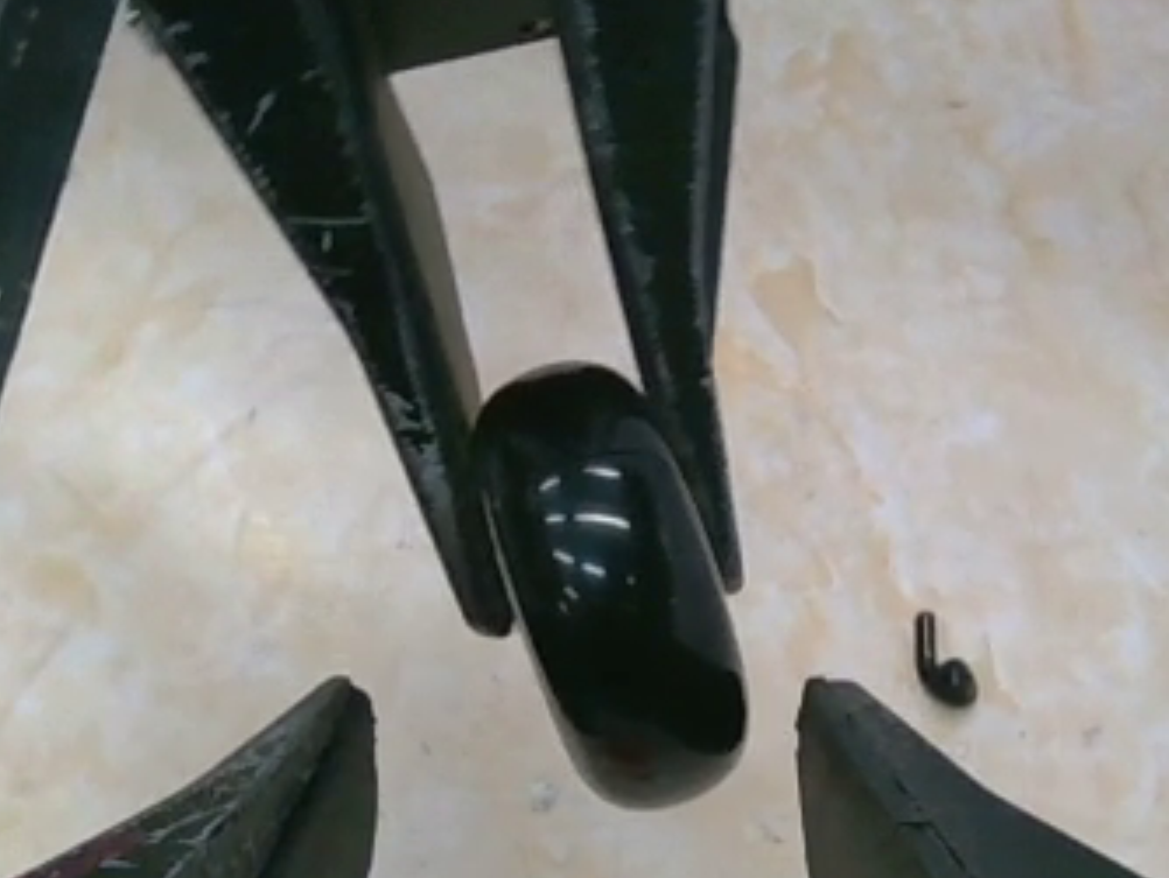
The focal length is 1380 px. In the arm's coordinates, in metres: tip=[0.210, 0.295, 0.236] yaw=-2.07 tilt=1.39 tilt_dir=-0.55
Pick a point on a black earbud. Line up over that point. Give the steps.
Black earbud: at (946, 676)
Spot straight below the gripper: (595, 715)
Gap right in the image ≈ 0.166 m
Gap up in the image ≈ 0.109 m
Image right, in the arm's axes = (cos(yaw), sin(yaw)) = (cos(-2.07), sin(-2.07)) = (-0.479, -0.878)
Image up, in the arm's axes = (-sin(yaw), cos(yaw)) = (0.878, -0.479)
Move = gap right × image right + gap up × image up = 0.166 × (-0.479, -0.878) + 0.109 × (0.878, -0.479) = (0.016, -0.198) m
Target = tip + move = (0.210, 0.295) + (0.016, -0.198) = (0.226, 0.097) m
Length of the move = √(0.016² + (-0.198)²) = 0.199 m
Lined up before the move (within 0.02 m)? 0.199 ≥ 0.02, so no
